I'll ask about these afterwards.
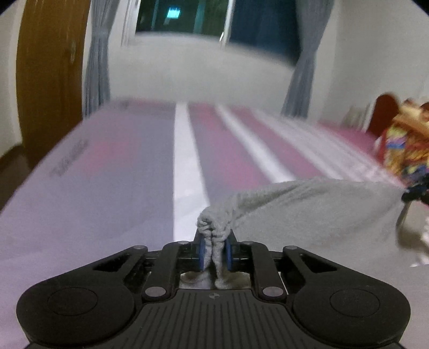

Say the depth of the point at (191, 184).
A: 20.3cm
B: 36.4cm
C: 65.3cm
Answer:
B
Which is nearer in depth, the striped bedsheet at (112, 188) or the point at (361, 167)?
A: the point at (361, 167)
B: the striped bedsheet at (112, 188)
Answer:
B
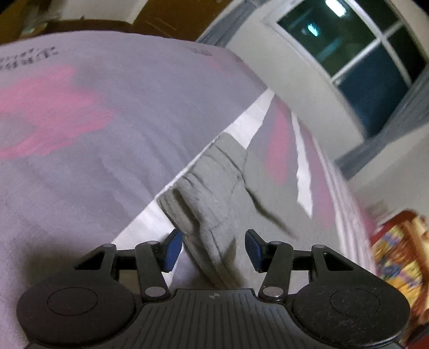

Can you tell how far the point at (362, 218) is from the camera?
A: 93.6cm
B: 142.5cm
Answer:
A
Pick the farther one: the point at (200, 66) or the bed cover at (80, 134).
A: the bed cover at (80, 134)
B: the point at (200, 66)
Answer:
B
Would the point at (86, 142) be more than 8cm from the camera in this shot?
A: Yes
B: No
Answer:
A
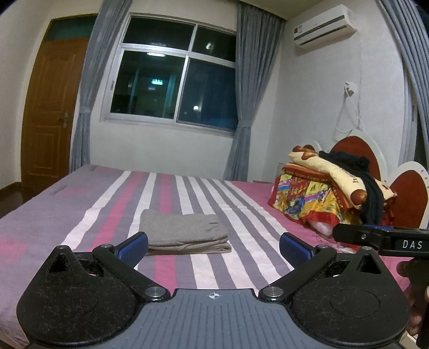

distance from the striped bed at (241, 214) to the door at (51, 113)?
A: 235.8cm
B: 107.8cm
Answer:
A
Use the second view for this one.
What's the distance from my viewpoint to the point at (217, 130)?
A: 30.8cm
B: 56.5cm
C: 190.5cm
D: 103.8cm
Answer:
A
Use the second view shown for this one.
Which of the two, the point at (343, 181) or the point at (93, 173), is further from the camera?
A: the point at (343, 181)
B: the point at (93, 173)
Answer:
A
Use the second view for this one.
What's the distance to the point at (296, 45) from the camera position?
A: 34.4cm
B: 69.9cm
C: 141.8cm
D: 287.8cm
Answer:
C
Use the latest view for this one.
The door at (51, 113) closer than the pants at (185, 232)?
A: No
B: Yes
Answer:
A
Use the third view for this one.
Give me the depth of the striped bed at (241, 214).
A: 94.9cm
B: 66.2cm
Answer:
A
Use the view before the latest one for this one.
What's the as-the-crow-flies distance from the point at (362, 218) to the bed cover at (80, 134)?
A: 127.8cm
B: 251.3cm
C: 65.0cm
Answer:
A
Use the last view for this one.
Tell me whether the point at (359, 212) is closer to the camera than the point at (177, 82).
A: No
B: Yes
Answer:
B
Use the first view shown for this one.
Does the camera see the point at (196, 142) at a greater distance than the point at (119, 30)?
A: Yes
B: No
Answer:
B
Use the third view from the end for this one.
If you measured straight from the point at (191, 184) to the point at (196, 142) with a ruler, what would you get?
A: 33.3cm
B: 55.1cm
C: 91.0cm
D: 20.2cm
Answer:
D
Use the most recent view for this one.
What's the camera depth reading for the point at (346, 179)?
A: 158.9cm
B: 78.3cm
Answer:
B
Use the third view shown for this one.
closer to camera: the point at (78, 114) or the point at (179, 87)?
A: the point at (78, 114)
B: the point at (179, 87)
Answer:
A
